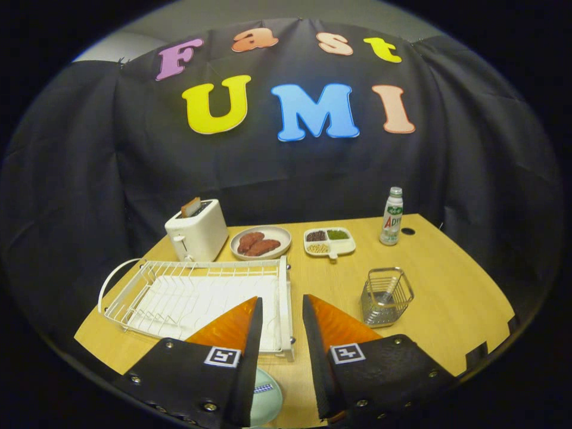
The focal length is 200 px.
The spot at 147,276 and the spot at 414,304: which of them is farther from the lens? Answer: spot at 147,276
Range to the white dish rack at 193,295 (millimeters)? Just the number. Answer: 403
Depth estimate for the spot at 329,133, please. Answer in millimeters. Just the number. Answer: 767
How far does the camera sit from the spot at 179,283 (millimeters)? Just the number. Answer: 451
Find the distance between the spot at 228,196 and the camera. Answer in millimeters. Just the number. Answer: 859
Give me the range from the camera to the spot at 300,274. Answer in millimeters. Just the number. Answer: 476
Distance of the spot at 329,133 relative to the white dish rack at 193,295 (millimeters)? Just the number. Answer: 841
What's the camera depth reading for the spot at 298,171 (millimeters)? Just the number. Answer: 831
